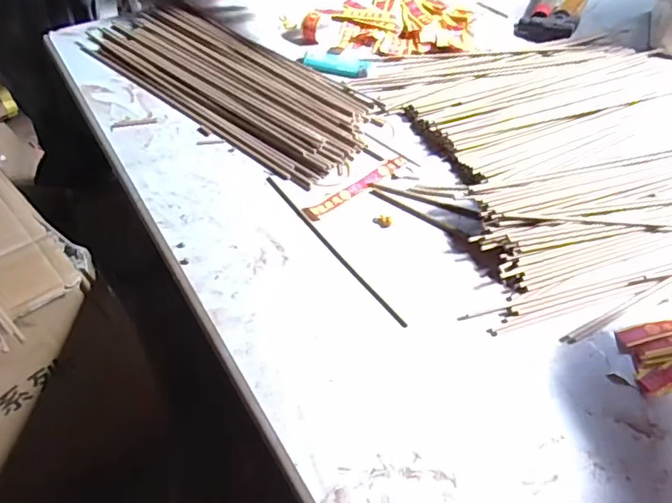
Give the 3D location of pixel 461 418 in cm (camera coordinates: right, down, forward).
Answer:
(9.0, 11.9, 38.3)

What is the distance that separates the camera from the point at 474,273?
0.461m

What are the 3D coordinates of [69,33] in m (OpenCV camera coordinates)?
(-0.317, -0.259, 0.638)

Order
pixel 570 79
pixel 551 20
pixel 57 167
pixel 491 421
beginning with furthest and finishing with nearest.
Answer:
pixel 57 167 > pixel 551 20 > pixel 570 79 > pixel 491 421

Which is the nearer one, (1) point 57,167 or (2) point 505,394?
(2) point 505,394

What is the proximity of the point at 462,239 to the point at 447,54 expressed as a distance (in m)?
0.290

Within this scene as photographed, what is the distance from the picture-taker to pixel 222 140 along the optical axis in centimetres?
54.1

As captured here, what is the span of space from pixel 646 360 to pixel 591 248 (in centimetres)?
10.4

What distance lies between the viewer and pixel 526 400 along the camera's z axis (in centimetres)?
39.4

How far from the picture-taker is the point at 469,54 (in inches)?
25.86

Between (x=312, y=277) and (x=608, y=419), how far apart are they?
24.6 cm

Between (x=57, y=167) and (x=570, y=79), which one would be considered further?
(x=57, y=167)

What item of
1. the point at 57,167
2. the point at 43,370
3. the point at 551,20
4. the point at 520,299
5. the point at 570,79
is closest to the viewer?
the point at 520,299

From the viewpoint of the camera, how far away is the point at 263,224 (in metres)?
0.478

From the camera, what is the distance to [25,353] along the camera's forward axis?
19.52 inches

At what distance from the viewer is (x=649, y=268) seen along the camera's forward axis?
46.4 centimetres

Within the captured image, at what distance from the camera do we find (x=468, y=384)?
39.9 cm

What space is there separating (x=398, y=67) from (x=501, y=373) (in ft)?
1.290

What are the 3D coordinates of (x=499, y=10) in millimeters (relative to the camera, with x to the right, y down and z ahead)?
(228, -336, 747)

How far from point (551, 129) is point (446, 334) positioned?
0.283 metres

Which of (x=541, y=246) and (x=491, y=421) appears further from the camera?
(x=541, y=246)

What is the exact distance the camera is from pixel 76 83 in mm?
582

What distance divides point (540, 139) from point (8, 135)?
1047 mm
